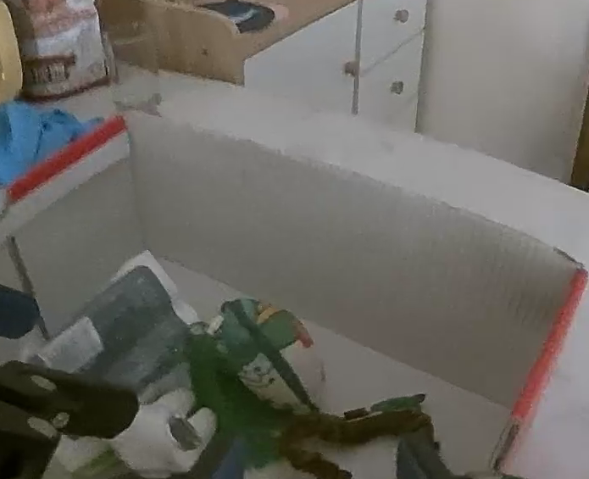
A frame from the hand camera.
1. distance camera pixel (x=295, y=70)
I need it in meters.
about 0.770m
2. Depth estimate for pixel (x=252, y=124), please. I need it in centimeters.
about 58.0cm
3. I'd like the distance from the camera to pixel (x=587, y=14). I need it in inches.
about 38.1in
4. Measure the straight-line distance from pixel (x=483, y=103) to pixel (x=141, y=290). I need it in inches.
about 39.5in
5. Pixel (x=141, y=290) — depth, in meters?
about 0.324m
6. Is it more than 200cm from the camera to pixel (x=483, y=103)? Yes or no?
no
